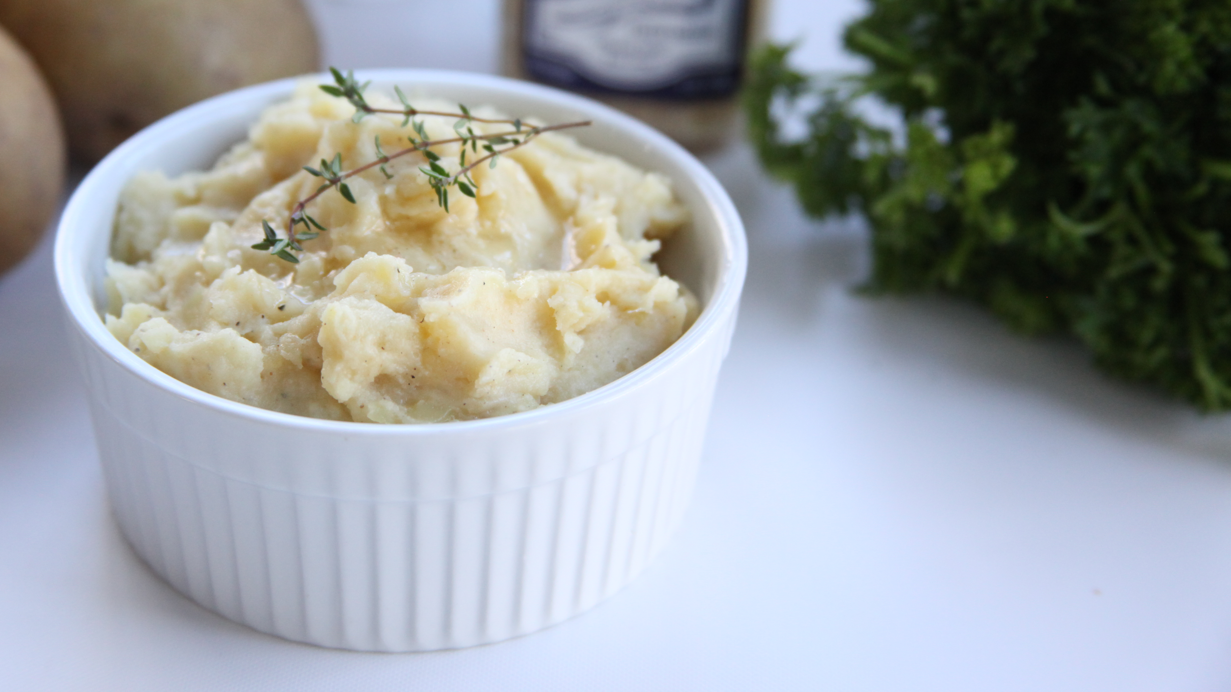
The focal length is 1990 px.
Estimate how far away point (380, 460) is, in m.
0.284
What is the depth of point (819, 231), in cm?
42.1
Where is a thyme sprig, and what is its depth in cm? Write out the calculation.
Pixel: (418, 144)
Endpoints: (262, 221), (590, 122)
Size in the image = sqrt((590 - 262)^2 + (221 - 122)^2) = 343 px
Actual size: about 5.4 cm
Depth = focal length * actual size / size in the image = 1990 * 5.4 / 343 = 31.3 cm
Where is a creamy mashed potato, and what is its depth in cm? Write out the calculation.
Pixel: (394, 272)
Endpoints: (111, 272), (695, 301)
Size in the image = sqrt((695 - 111)^2 + (301 - 272)^2) = 585 px
Actual size: about 9.1 cm
Depth = focal length * actual size / size in the image = 1990 * 9.1 / 585 = 31.0 cm
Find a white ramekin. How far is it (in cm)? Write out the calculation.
Pixel: (404, 487)
Endpoints: (98, 442), (704, 426)
Size in the image = sqrt((704 - 98)^2 + (442 - 426)^2) = 606 px
Actual size: about 9.2 cm
Depth = focal length * actual size / size in the image = 1990 * 9.2 / 606 = 30.2 cm
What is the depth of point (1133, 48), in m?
0.359
